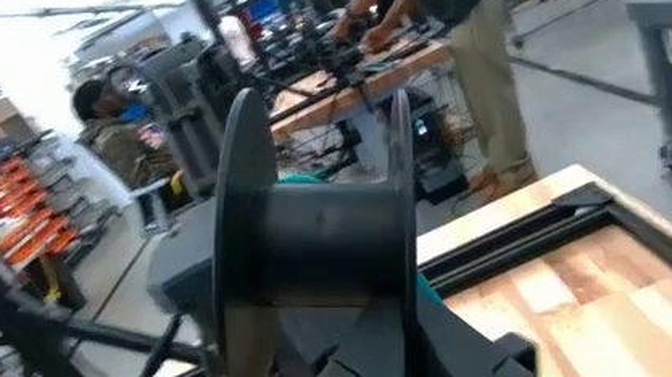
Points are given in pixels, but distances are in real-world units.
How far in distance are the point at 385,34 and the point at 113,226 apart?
404.8cm

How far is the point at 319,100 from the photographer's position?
2186mm

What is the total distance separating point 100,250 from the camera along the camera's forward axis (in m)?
4.91

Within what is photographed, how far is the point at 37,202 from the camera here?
15.526 feet

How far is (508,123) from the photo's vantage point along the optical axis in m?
2.17

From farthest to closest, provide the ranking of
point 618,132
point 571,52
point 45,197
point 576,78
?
point 45,197, point 571,52, point 576,78, point 618,132

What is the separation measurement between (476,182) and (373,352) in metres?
2.63

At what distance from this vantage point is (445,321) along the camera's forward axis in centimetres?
8.5

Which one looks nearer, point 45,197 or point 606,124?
point 606,124

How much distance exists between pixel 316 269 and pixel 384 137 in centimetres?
222.2

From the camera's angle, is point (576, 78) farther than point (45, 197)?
No

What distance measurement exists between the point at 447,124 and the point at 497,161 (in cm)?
59.1

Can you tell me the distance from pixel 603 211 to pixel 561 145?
222.0cm

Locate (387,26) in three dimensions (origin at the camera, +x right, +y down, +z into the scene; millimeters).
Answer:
(216, -668, 2208)

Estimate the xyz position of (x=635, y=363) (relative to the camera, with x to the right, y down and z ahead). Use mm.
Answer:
(268, 156, 446)

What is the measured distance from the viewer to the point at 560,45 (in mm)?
4218

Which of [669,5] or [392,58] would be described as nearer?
[669,5]

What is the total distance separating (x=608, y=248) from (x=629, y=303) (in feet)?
0.34

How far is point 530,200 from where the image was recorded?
762mm

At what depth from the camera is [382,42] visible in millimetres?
2299

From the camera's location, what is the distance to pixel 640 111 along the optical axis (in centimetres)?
257.6

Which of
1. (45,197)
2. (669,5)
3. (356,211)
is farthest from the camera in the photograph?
(45,197)

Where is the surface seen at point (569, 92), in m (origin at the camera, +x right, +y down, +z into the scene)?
(1.456, -0.594, 3.244)
